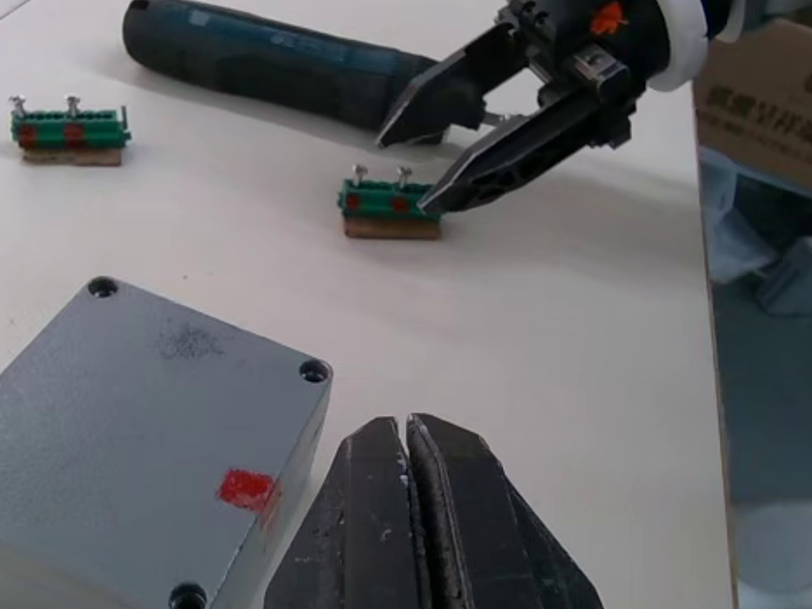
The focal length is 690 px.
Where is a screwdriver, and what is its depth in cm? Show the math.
Location: (205, 45)
Edges: (124, 25), (400, 94)
Size in the image = sqrt((400 - 124)^2 + (94 - 25)^2) = 284 px
True size ≈ 14.2 cm
Distance = focal length * true size / size in the image = 690 * 14.2 / 284 = 34.5 cm
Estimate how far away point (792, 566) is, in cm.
36.7
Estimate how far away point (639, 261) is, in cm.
32.3
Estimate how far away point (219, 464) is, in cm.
15.9
